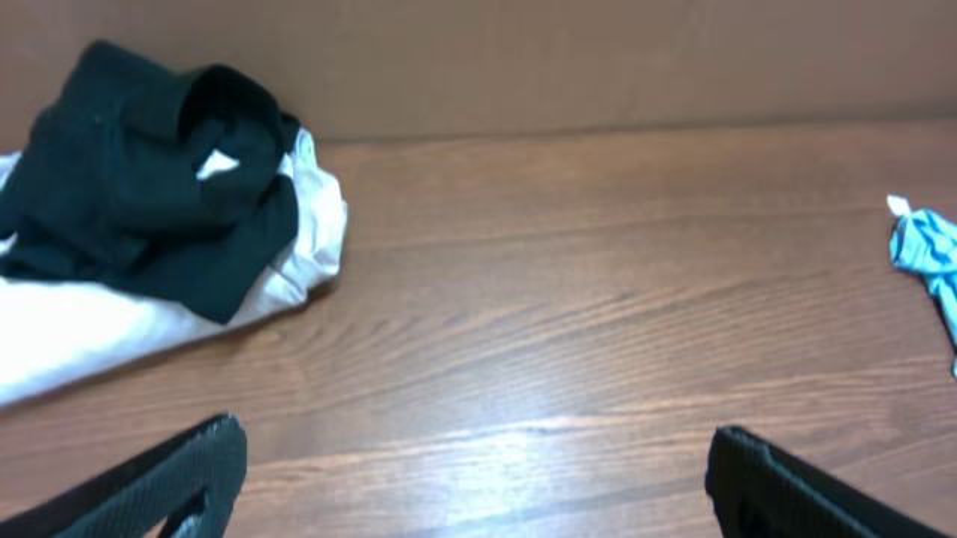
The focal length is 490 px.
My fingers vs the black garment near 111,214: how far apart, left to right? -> About 27 cm to the left, I think.
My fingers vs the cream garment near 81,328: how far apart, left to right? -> About 31 cm to the left, I think.
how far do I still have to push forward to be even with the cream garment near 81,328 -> The cream garment near 81,328 is 25 cm ahead.
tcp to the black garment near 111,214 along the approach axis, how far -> Estimated 27 cm.
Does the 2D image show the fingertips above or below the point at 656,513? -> The fingertips appear above the point at 656,513 in the 2D image.
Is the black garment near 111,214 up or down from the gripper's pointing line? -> It's down in the gripper's frame.
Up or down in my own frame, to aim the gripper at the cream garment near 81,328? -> You'd move down.
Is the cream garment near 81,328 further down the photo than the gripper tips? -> No.
